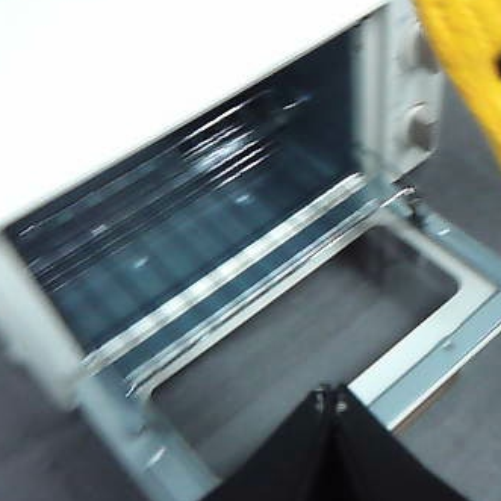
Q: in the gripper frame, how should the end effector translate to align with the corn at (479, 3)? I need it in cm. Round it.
4 centimetres to the right and 7 centimetres up.

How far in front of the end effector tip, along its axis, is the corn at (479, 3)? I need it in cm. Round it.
8 centimetres.

